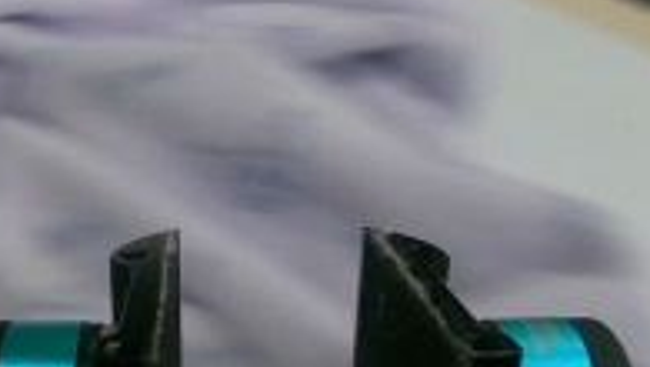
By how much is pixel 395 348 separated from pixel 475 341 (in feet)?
0.071

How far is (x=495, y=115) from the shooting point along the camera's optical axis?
12.34 inches

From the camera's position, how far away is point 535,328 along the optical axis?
0.298ft

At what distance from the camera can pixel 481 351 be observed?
80 millimetres

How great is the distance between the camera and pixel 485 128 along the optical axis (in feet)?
1.006

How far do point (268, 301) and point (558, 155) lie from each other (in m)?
0.142

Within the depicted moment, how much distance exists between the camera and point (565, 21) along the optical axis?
0.371 m

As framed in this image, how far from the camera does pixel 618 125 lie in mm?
328

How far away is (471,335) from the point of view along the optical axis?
0.083m

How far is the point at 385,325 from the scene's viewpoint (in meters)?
0.110

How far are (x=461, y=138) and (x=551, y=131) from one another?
4.1 cm

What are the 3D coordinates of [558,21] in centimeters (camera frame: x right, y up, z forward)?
(10.5, 7.3, 37.0)

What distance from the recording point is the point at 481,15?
0.361 m

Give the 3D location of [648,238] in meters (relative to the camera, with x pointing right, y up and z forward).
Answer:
(0.115, -0.021, 0.287)

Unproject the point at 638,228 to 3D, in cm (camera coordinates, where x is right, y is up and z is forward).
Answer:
(11.3, -1.8, 28.9)
